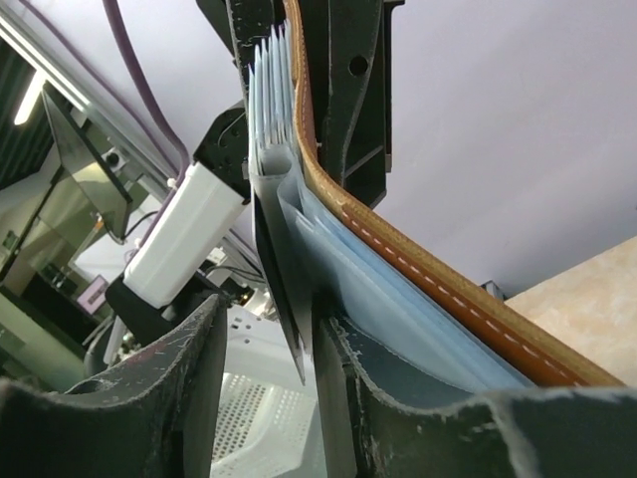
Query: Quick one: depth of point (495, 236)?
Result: 667 mm
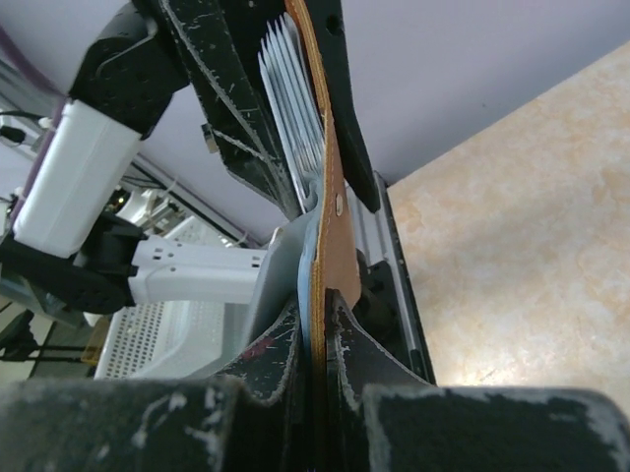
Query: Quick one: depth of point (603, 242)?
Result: 440 mm
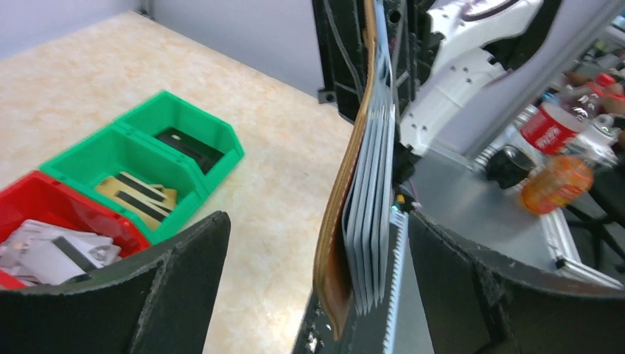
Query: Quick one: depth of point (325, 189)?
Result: 657 mm
